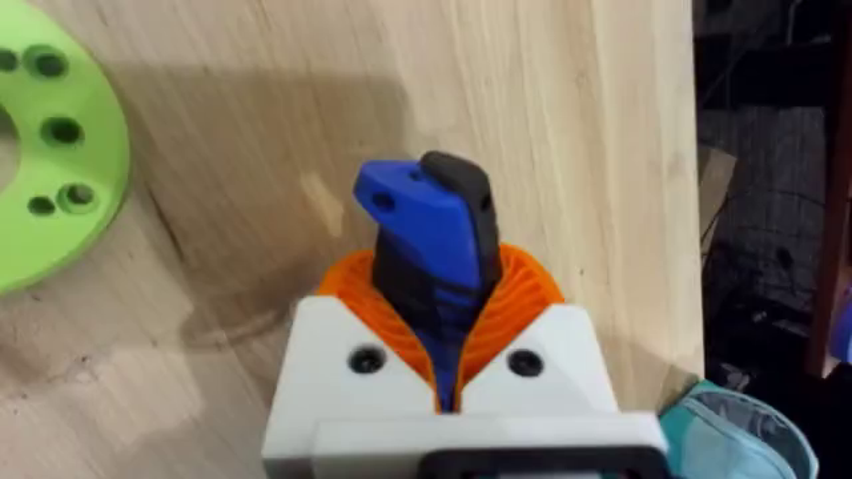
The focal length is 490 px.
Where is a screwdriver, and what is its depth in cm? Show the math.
Position in the image: (425, 218)
Opposite edges: (380, 292), (501, 267)
Span in the image = √((501 - 380)² + (292 - 267)²) = 124 px
Real span ≈ 4.3 cm
Distance = focal length · real span / span in the image = 490 · 4.3 / 124 = 17.0 cm
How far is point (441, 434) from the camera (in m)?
0.111
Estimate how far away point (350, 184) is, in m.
0.209
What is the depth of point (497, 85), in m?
0.237
